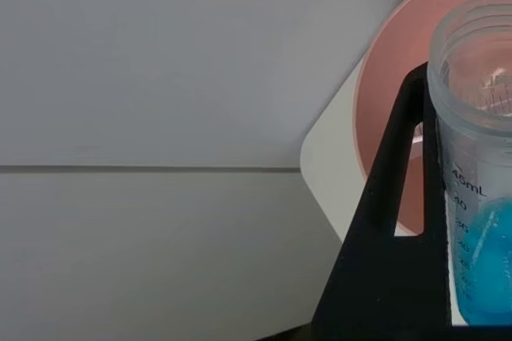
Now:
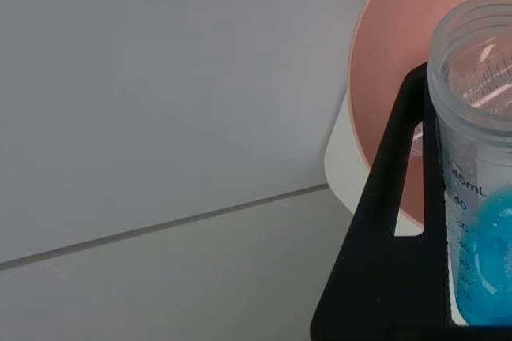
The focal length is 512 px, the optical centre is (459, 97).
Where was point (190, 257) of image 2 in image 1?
[148, 207]
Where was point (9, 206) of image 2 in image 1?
[5, 110]
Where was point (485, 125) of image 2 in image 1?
moved
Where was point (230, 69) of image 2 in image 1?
[248, 37]
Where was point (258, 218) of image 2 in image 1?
[224, 185]
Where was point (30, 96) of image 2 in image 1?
[64, 12]
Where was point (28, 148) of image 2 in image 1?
[44, 59]
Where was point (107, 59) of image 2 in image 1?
out of view
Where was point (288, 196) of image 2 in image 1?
[257, 172]
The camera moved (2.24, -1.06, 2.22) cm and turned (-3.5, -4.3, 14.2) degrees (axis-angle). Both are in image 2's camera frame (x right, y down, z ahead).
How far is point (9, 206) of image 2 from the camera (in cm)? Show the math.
Match in image 1: (5, 110)
Lens distortion: too large to triangulate
Estimated depth ~ 26.5 cm
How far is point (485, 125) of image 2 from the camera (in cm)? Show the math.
Match in image 1: it moved, so can't triangulate
Estimated depth ~ 9.4 cm
